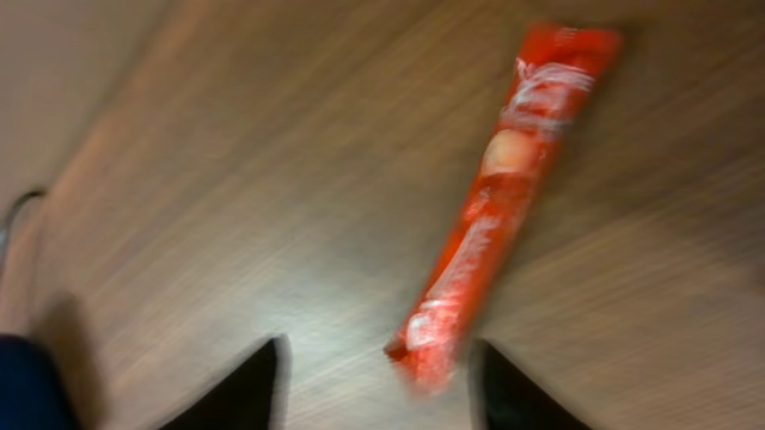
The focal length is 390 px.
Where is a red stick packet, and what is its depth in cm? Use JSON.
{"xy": [502, 190], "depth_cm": 15.5}
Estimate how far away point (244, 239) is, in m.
0.237
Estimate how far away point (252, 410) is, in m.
0.069
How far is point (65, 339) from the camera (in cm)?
32.6
